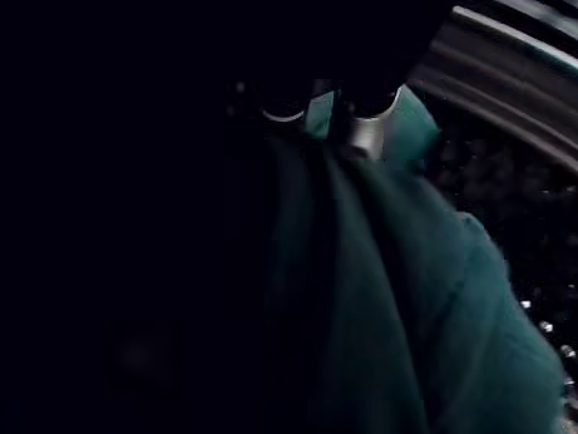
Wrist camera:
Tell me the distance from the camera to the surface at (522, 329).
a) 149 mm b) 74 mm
b)
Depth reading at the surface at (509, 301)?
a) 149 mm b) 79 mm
b)
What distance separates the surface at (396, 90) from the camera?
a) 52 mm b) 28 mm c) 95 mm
c)
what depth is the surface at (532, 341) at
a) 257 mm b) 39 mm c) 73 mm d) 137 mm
c)
